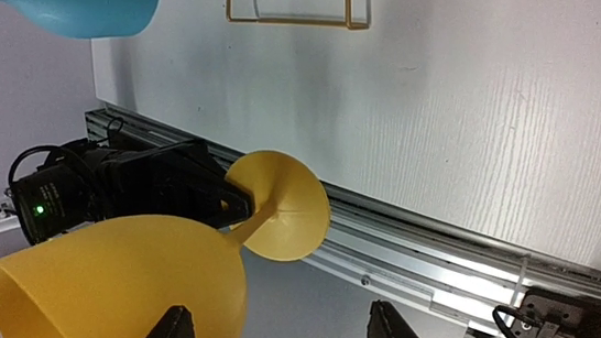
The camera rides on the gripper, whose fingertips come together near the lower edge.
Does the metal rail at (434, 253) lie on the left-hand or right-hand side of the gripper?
Right
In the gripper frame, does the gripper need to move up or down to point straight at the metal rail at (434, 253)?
Down
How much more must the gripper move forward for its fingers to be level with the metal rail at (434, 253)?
20.5 cm
